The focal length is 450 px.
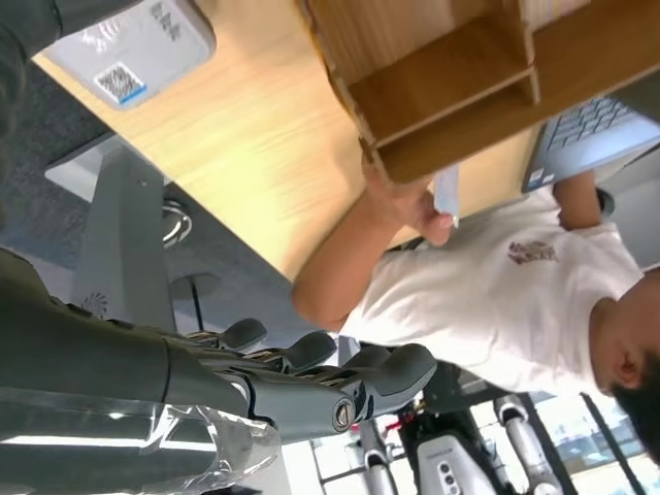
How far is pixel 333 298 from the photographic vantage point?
2.199 ft

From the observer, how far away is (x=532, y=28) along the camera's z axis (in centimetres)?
28.9

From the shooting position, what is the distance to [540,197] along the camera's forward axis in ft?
2.496

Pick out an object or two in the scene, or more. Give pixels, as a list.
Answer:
- grey-white card reader (134, 46)

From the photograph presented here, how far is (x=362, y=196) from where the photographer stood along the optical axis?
0.551 metres

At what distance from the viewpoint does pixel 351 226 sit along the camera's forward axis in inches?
22.74

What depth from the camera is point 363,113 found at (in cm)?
28.0
